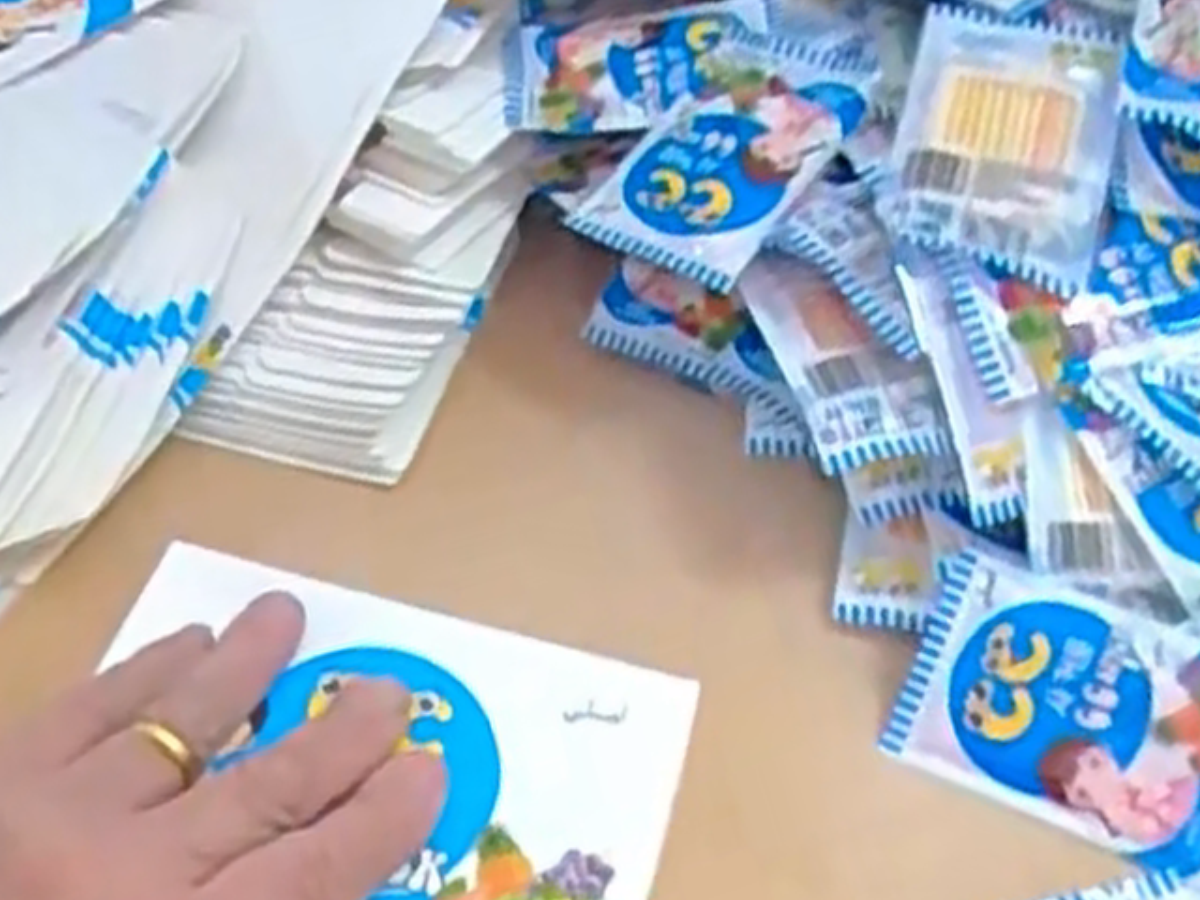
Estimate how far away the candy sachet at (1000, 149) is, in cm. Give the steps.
Opposite edges: (1094, 30), (1037, 286)
Actual size ≈ 8.3 cm
Size in the image = √((1094 − 1037)² + (286 − 30)²) = 262 px
Focal length ≈ 1480 px
Distance from the camera = focal length × actual size ÷ size in the image = 1480 × 8.3 ÷ 262 = 46.9 cm
